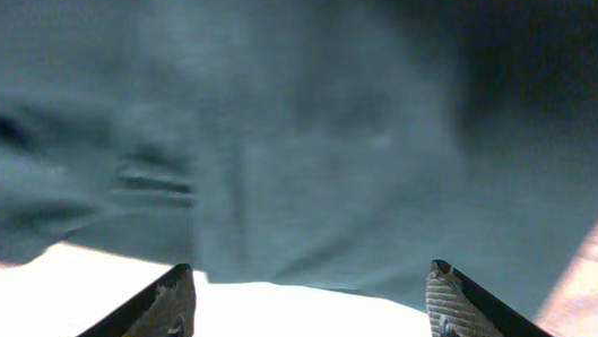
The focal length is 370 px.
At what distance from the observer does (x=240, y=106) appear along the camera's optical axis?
160mm

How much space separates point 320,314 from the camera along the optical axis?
0.22 metres

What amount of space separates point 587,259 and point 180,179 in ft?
0.66

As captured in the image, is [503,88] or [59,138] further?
[59,138]

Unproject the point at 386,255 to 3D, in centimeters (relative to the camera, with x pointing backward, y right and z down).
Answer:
(-18.7, 4.4, 4.4)

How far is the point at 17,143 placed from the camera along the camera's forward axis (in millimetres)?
188

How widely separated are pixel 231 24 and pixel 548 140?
0.14 meters

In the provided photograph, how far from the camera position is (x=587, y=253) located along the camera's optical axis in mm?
168

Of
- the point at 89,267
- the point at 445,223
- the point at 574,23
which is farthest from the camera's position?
the point at 89,267

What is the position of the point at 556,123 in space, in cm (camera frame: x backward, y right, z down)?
(-14.2, 10.3, -1.8)

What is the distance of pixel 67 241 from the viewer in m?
0.22

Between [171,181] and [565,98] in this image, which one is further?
[171,181]

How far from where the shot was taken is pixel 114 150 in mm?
182

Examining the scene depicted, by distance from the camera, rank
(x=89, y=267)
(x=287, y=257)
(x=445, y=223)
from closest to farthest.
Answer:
1. (x=445, y=223)
2. (x=287, y=257)
3. (x=89, y=267)

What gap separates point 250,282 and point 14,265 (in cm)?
14.9

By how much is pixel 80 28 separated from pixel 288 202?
0.12 metres

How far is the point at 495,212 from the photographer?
165 mm

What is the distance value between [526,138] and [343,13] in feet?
0.29

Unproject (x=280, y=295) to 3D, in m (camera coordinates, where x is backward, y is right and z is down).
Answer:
(-0.213, -0.010, 0.073)

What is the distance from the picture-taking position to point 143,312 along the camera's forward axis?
71 millimetres

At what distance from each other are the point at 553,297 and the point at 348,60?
0.16 meters

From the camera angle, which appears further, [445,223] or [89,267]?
[89,267]

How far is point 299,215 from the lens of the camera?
7.23 inches
